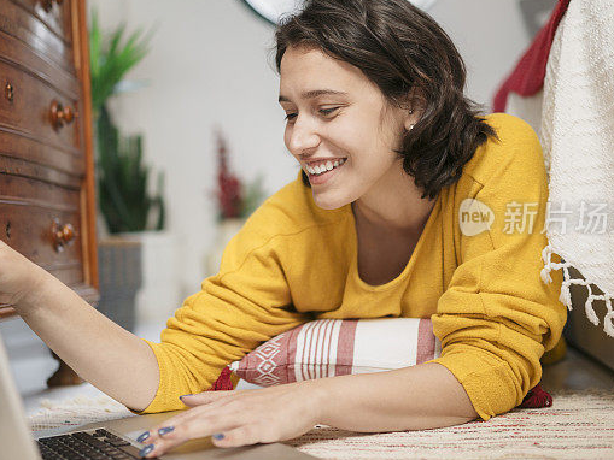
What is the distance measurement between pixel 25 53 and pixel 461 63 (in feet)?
2.40

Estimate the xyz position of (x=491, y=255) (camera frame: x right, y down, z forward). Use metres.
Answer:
(0.25, 0.04, 1.08)

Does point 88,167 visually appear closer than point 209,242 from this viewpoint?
Yes

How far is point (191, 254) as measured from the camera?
3.46 meters

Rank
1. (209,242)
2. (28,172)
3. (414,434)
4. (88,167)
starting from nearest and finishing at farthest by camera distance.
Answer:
(414,434) < (28,172) < (88,167) < (209,242)

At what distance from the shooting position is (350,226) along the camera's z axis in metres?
1.30

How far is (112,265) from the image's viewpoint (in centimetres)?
242

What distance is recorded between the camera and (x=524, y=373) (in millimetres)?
1086

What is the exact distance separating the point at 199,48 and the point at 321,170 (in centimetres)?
244

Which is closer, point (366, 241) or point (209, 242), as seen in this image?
point (366, 241)

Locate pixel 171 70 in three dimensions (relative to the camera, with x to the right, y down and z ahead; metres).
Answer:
(-0.61, -0.72, 3.44)

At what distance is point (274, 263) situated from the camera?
4.11 ft

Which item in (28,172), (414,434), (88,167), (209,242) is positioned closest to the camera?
(414,434)

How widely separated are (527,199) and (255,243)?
422 millimetres

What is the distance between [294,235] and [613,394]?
567 mm

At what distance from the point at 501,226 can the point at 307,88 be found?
13.4 inches

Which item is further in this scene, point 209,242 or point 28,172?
point 209,242

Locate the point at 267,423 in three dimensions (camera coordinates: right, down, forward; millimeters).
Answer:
(-45, 214, 856)

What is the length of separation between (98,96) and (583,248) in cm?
219

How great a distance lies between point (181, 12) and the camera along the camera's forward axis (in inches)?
135

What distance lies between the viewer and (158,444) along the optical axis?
82cm

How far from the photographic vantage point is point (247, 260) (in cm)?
124

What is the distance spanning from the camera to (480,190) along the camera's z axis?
1153 mm
